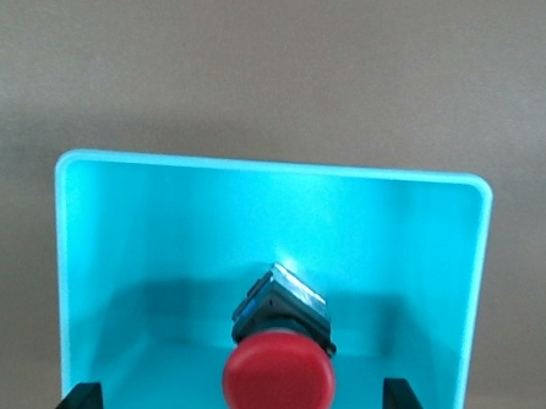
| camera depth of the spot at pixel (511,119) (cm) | 21.7 |
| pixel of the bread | can't see any bread |
